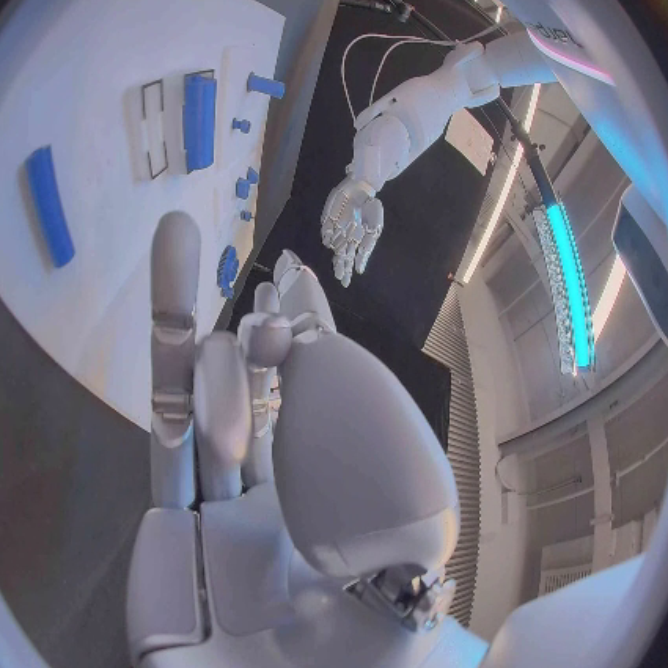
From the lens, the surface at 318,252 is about 103.2 centimeters away.
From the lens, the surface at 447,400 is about 122.4 centimeters away.
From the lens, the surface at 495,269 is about 259.2 centimeters away.
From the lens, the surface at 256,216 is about 43.7 centimeters away.
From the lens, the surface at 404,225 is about 100.9 centimeters away.
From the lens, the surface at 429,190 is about 94.4 centimeters away.
